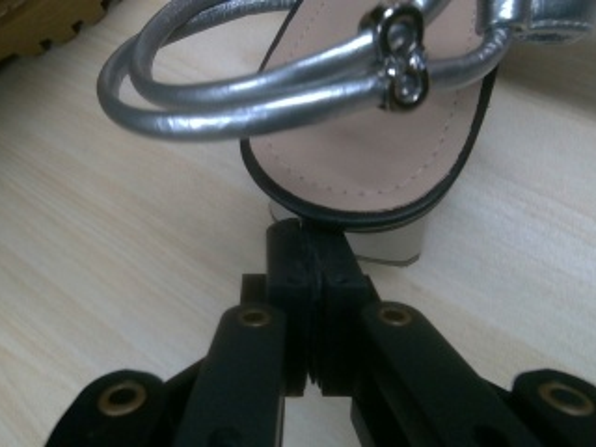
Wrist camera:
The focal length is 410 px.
Prompt: The point at x=528, y=110 is how far from the camera in meters?
Response: Approximately 0.151 m.

Prompt: The point at x=21, y=379 is how far from the camera in meters?
Response: Approximately 0.172 m.

Prompt: The point at x=470, y=338 is how far from the camera in meters?
Response: Approximately 0.143 m.

Prompt: The point at x=144, y=148 is how far from the camera in meters?
Response: Approximately 0.178 m.

Prompt: The point at x=479, y=349 is how far from the camera in meters?
Response: Approximately 0.142 m.

